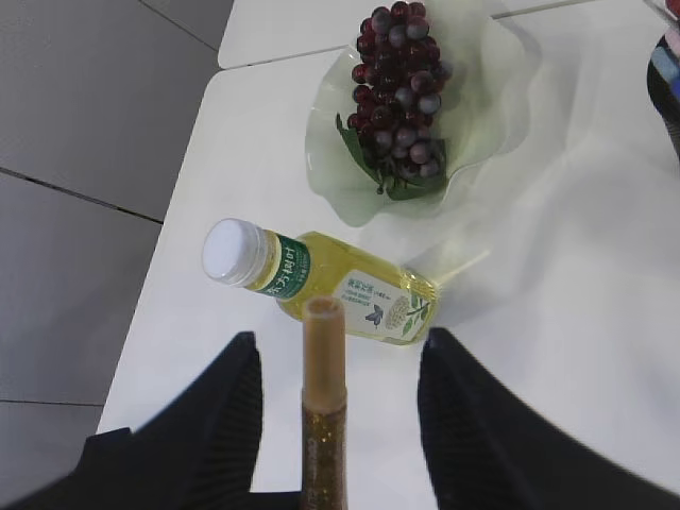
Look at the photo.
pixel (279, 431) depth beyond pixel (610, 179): 13.5 cm
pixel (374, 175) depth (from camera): 47.1 cm
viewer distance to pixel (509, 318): 39.9 cm
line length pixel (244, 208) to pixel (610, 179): 42.0 cm
